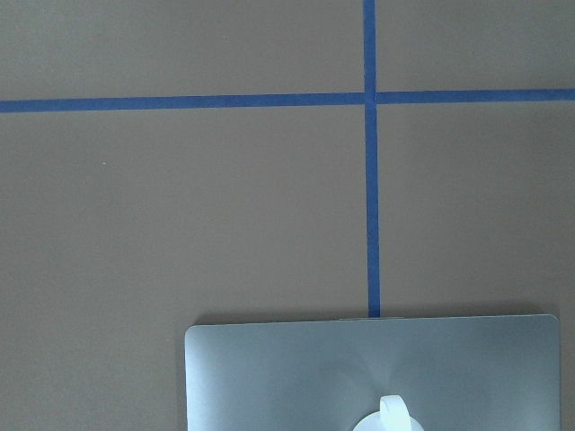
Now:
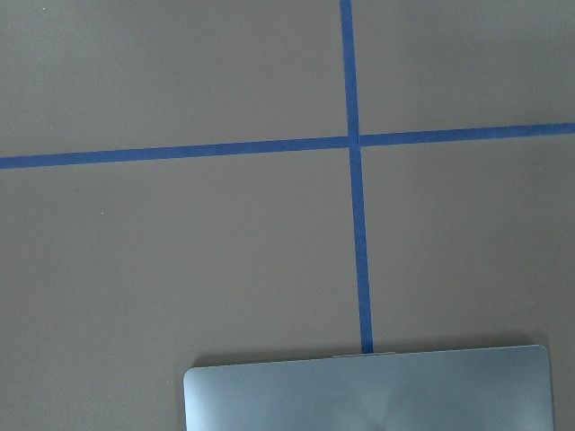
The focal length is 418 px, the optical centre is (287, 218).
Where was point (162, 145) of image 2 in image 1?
[169, 94]
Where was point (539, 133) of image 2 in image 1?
[562, 98]
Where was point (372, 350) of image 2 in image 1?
[379, 314]
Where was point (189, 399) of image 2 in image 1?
[189, 356]
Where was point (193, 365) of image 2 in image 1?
[195, 322]
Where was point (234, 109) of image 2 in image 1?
[246, 58]
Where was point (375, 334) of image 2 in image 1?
[383, 298]
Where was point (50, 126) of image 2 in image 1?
[51, 69]
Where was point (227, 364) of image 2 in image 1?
[230, 323]
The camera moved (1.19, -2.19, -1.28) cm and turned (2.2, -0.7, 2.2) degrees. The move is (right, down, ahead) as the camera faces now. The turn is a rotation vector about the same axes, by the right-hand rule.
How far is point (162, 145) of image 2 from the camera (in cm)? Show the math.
Match in image 1: (169, 94)
Lens distortion: small
Corrected for the turn = (169, 94) rotated by (-2.2, 0.7, -2.2) degrees = (171, 116)
Shift in y = 116 - 145 = -29 px
Pixels from centre = 116 - 218 = -102 px
Depth = (focal length * move down - pixels from centre * move ahead) / shift = (418 * (-2.19) - (-102) * (-1.28)) / (-29) = (-915.42 - 130.56) / (-29) = -1045.98 / (-29) = 36.1 cm
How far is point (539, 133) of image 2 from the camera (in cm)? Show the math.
Match in image 1: (562, 98)
Lens distortion: small
Corrected for the turn = (562, 98) rotated by (-2.2, 0.7, -2.2) degrees = (562, 104)
Shift in y = 104 - 133 = -29 px
Pixels from centre = 104 - 218 = -114 px
Depth = (focal length * move down - pixels from centre * move ahead) / shift = (418 * (-2.19) - (-114) * (-1.28)) / (-29) = (-915.42 - 145.92) / (-29) = -1061.34 / (-29) = 36.6 cm
